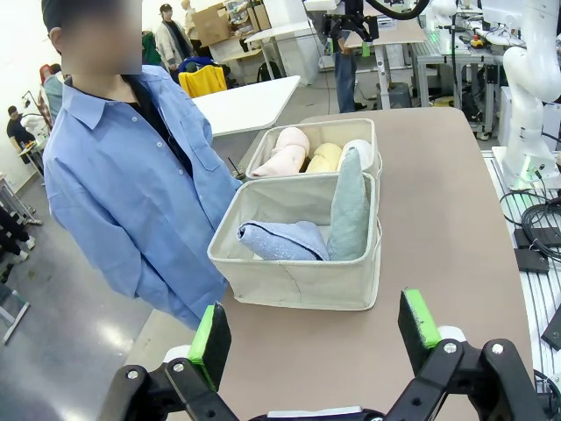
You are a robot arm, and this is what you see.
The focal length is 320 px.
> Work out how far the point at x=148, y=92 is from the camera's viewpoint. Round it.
0.65 m
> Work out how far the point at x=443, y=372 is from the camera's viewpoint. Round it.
0.07 m
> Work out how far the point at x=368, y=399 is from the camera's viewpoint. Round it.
0.42 m
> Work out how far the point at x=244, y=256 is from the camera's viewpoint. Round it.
0.66 m
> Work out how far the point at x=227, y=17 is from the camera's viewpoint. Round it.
3.34 m
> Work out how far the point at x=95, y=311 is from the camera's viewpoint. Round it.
1.96 m
